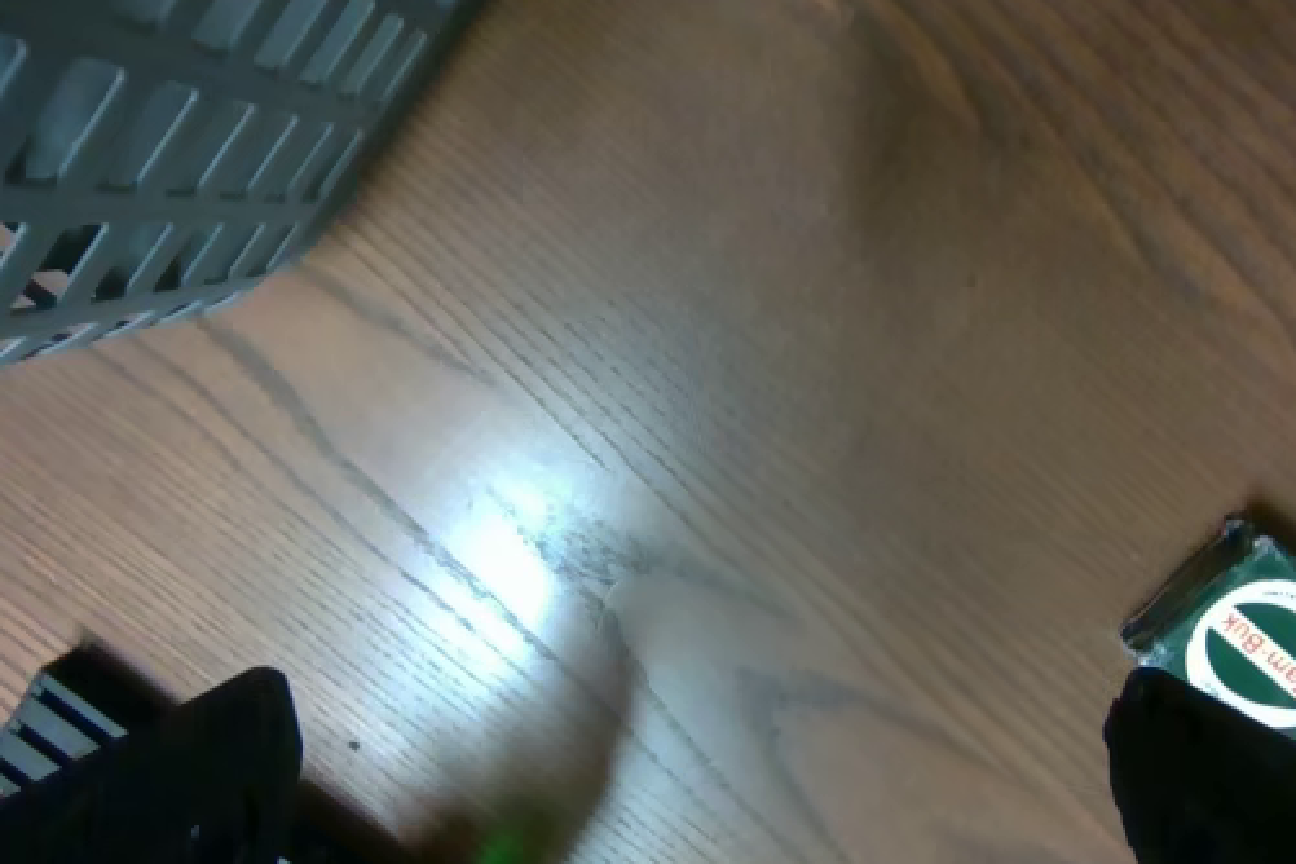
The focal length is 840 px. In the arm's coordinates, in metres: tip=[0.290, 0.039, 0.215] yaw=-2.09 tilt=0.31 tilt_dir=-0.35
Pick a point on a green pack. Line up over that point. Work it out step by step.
Green pack: at (1248, 627)
Spot straight below the gripper: (723, 424)
Gap right in the picture ≈ 0.184 m
Gap up in the picture ≈ -0.064 m
Picture right, in the arm's axes = (cos(yaw), sin(yaw)) = (cos(-2.09), sin(-2.09)) = (-0.496, -0.868)
Picture up, in the arm's axes = (-sin(yaw), cos(yaw)) = (0.868, -0.496)
Move = gap right × picture right + gap up × picture up = 0.184 × (-0.496, -0.868) + (-0.064) × (0.868, -0.496) = (-0.147, -0.128) m
New position = tip + move = (0.290, 0.039) + (-0.147, -0.128) = (0.143, -0.089) m
Distance to move = √((-0.147)² + (-0.128)²) = 0.195 m
Lined up already (within 0.02 m)? 0.195 ≥ 0.02, so no
